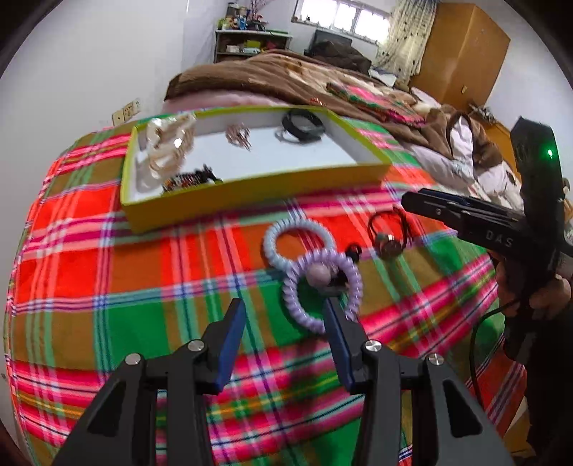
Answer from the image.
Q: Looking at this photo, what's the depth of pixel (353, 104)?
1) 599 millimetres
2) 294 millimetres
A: 1)
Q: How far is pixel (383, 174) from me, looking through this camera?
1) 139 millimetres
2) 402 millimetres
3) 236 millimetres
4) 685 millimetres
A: 3)
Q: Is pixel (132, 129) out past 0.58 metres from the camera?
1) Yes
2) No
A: 2)
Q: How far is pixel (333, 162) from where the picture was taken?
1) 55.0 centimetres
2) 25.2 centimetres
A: 2)
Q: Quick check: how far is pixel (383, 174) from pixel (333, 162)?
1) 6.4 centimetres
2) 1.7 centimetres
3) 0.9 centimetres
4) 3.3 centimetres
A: 1)
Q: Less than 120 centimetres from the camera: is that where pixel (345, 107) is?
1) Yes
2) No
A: 1)
